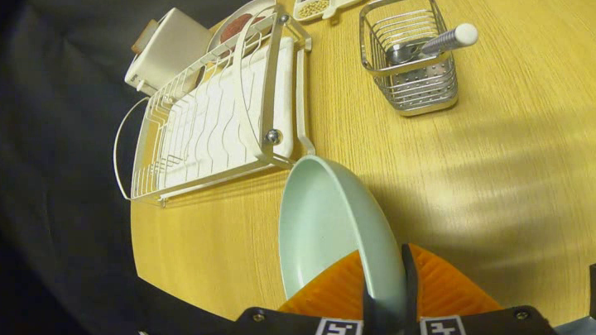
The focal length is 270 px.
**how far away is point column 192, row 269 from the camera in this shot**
0.438 m

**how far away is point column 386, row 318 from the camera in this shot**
0.088 m

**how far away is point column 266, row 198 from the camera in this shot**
0.357 m

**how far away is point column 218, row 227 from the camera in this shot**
0.407 m

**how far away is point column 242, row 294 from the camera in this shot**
0.346 m

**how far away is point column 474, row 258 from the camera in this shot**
0.187 m

